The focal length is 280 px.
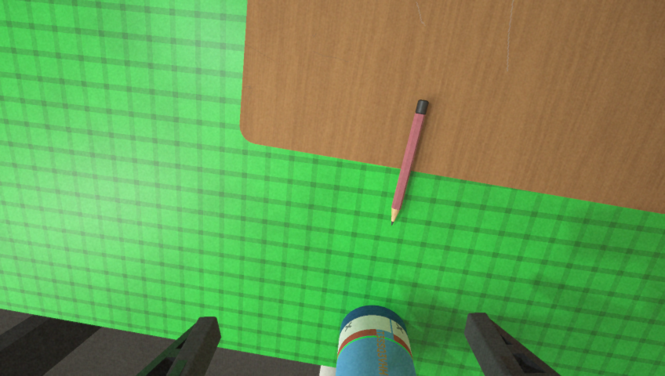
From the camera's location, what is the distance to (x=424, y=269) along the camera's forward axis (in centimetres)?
26.9

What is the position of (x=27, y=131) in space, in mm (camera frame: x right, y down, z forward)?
(-296, -55, 273)

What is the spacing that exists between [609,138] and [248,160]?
0.30 m

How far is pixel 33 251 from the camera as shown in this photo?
0.31 metres

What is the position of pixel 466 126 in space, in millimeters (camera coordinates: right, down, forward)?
(111, -51, 232)

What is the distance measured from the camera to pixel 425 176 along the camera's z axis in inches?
9.70

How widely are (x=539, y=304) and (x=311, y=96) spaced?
0.29 metres

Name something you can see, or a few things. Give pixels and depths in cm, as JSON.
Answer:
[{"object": "pencil", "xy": [408, 157], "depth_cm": 23.5}]

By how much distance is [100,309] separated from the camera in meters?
0.32

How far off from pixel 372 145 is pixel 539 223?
0.532 ft

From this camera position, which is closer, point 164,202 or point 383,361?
point 383,361

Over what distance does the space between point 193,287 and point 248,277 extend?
65 millimetres

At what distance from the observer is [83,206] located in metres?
0.29

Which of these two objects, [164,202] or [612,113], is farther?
[164,202]

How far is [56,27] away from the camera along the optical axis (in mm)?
245

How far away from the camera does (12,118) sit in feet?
0.89

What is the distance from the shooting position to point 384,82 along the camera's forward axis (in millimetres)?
229
